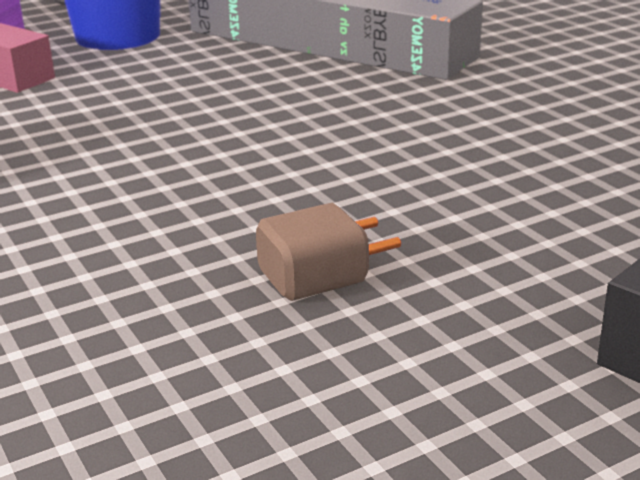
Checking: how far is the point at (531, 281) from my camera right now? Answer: 39.3 centimetres
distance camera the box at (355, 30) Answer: 60.4 centimetres
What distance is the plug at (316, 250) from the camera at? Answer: 37.4 centimetres
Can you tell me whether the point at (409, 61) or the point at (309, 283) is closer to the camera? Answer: The point at (309, 283)
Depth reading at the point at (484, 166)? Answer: 48.4 centimetres
